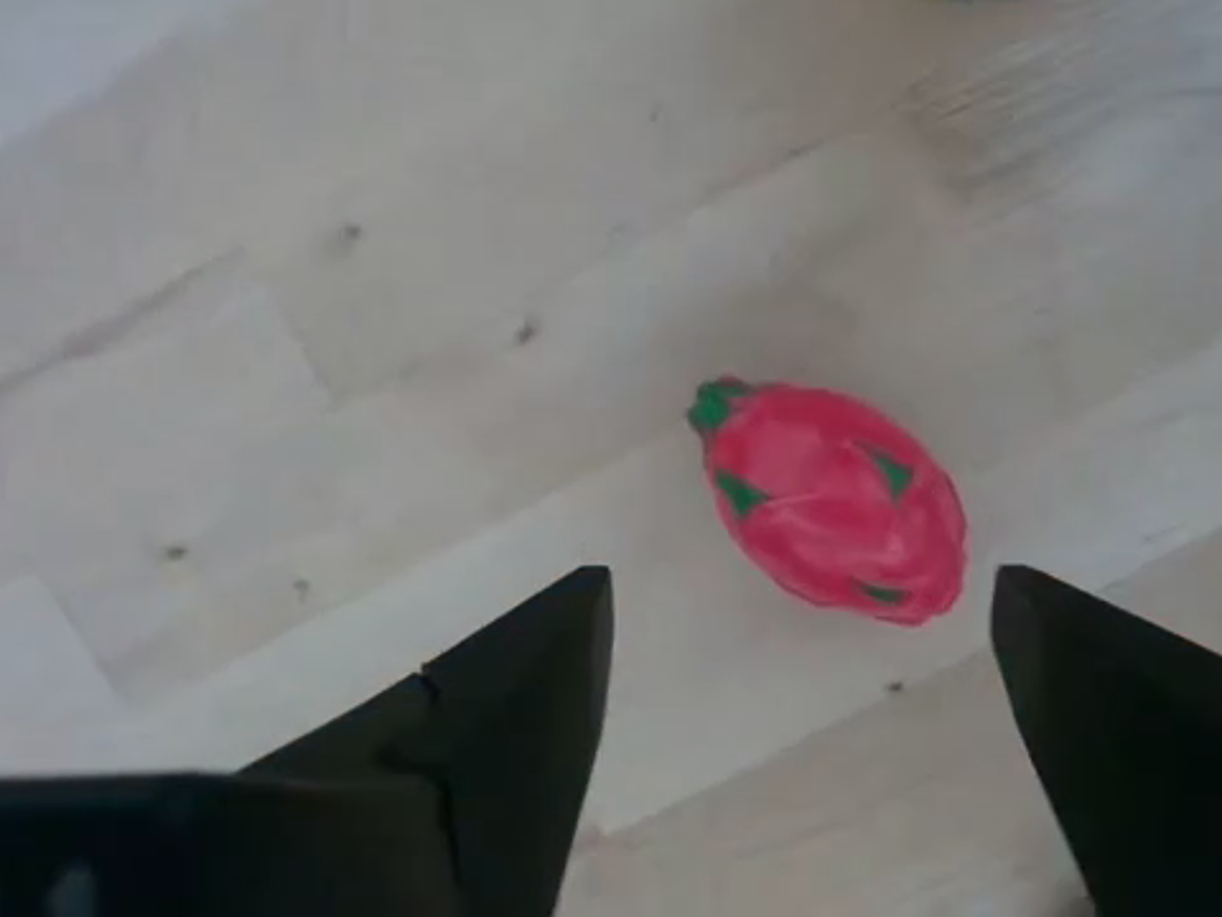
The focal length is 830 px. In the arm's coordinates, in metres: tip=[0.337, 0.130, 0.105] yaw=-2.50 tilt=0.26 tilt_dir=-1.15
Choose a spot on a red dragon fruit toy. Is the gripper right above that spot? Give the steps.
Red dragon fruit toy: at (833, 500)
Spot straight below the gripper: (762, 522)
Error right in the picture ≈ 0.015 m
Error up in the picture ≈ 0.005 m
Picture right, in the arm's axes = (cos(yaw), sin(yaw)) = (cos(-2.50), sin(-2.50)) = (-0.801, -0.598)
Picture up, in the arm's axes = (-sin(yaw), cos(yaw)) = (0.598, -0.801)
Move = error right · picture right + error up · picture up = 0.015 · (-0.801, -0.598) + 0.005 · (0.598, -0.801) = (-0.009, -0.013) m
Goal = tip + move = (0.337, 0.130) + (-0.009, -0.013) = (0.328, 0.117) m
Distance to move = √((-0.009)² + (-0.013)²) = 0.016 m
Lined up (within 0.02 m)? 0.016 < 0.02, so yes
